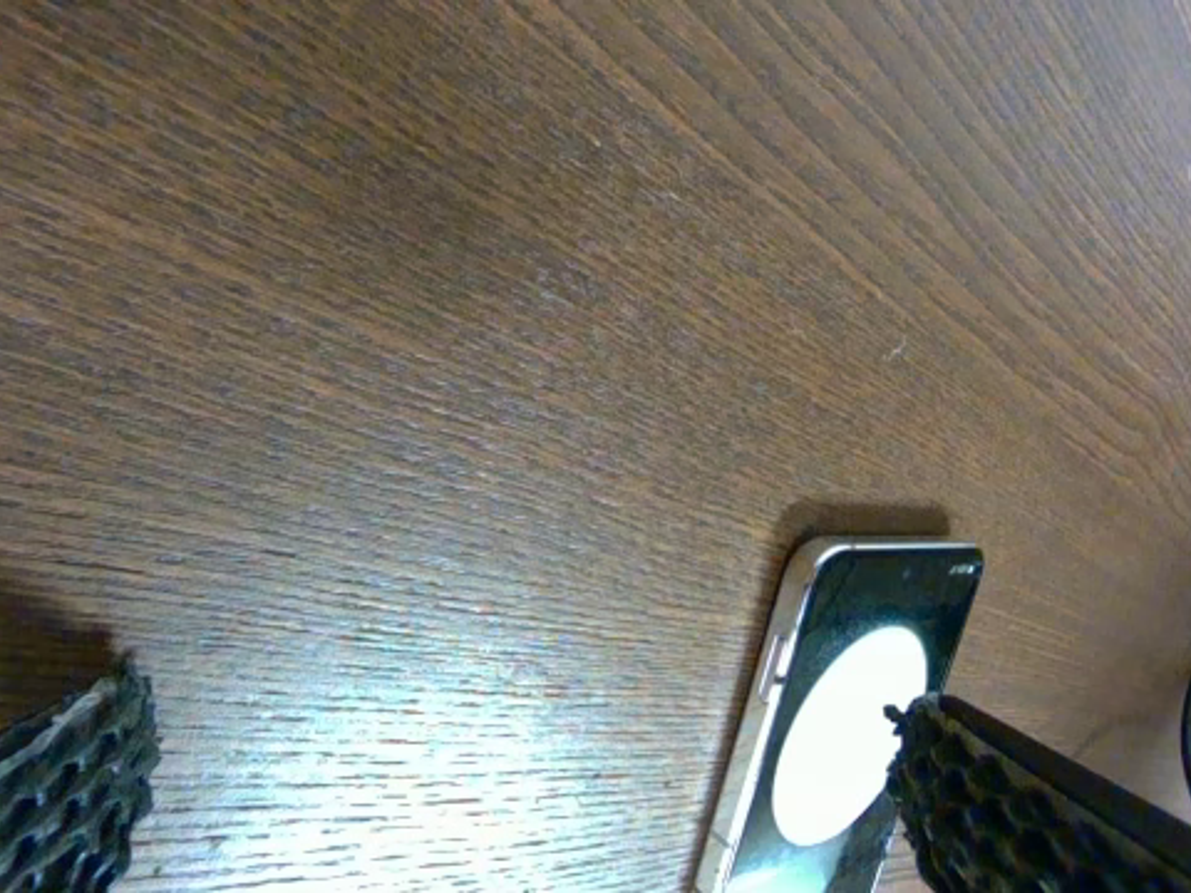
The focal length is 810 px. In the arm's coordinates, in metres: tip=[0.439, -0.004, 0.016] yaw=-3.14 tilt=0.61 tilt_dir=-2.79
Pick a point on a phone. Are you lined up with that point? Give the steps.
Phone: at (864, 708)
Where the gripper would land if it went straight down: (418, 629)
Gap right in the image ≈ 0.109 m
Gap up in the image ≈ -0.047 m
Image right, in the arm's axes = (cos(yaw), sin(yaw)) = (cos(-3.14), sin(-3.14)) = (-1.000, -0.002)
Image up, in the arm's axes = (-sin(yaw), cos(yaw)) = (0.002, -1.000)
Move = gap right · image right + gap up · image up = 0.109 · (-1.000, -0.002) + (-0.047) · (0.002, -1.000) = (-0.109, 0.047) m
New position = tip + move = (0.439, -0.004) + (-0.109, 0.047) = (0.330, 0.043) m
Distance to move = √((-0.109)² + 0.047²) = 0.119 m
Lined up (within 0.02 m)? 0.119 ≥ 0.02, so no
